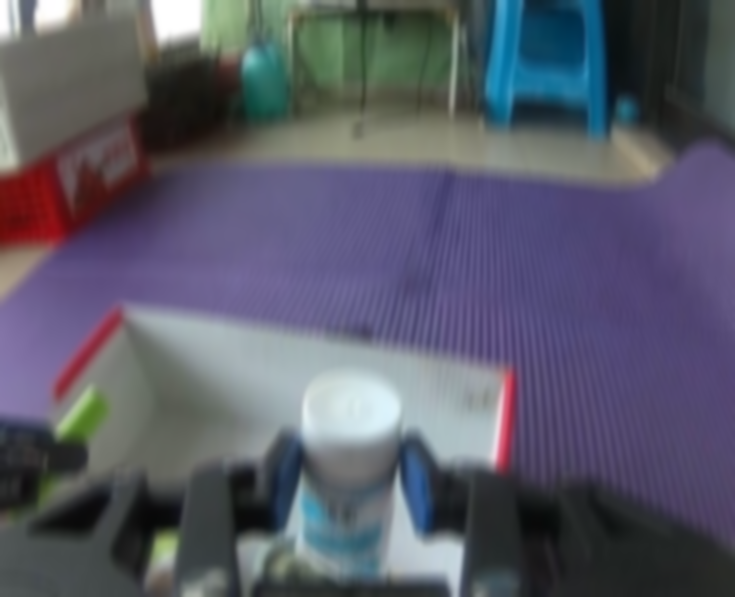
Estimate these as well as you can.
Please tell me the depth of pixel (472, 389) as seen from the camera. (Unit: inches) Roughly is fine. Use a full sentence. Pixel (472, 389) is at a depth of 11 inches.
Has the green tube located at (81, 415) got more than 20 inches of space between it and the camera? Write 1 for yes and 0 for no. 0
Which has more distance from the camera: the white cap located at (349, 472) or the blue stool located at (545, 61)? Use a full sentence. For the blue stool located at (545, 61) versus the white cap located at (349, 472), the deeper object is the blue stool.
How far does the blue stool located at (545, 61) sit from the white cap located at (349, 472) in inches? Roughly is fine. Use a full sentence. The direct distance between the white cap located at (349, 472) and the blue stool located at (545, 61) works out to 54 inches.
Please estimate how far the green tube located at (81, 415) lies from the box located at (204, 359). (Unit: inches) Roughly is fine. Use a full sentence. Measured point to point, the green tube located at (81, 415) and the box located at (204, 359) are 5 inches apart.
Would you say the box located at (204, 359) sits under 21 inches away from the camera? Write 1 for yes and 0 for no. 1
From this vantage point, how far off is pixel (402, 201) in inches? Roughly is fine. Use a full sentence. Pixel (402, 201) is at a depth of 31 inches.
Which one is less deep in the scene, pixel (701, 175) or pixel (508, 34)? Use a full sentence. When pixel (701, 175) and pixel (508, 34) are compared by distance to the camera, the closer is pixel (701, 175).
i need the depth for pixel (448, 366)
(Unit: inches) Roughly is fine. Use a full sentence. The distance from the camera to pixel (448, 366) is 11 inches.
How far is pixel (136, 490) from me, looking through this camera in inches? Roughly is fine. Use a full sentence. From the viewpoint of this photo, pixel (136, 490) is 3 inches away.
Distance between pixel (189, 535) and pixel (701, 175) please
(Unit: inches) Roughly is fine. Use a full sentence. Measured in 3D, the distance from pixel (189, 535) to pixel (701, 175) is 35 inches.
